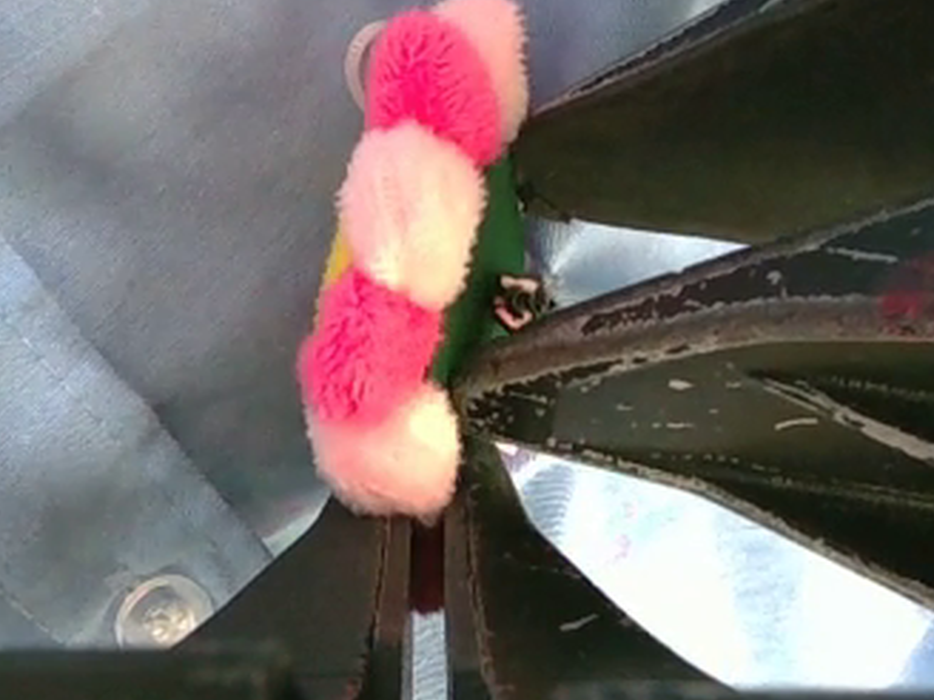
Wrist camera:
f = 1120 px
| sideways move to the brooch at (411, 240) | left by 0.2 centimetres |
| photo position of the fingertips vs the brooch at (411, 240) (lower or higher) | lower |
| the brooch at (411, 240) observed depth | 10.3 centimetres |
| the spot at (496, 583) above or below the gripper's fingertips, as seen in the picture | below |
